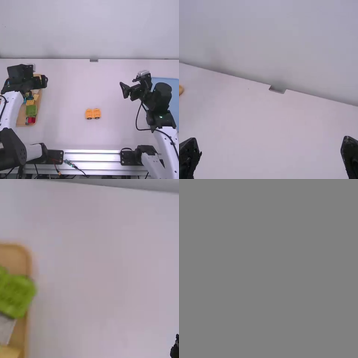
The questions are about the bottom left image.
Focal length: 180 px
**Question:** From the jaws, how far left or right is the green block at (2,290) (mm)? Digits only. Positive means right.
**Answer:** -111

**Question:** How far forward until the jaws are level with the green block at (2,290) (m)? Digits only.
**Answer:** 0.155

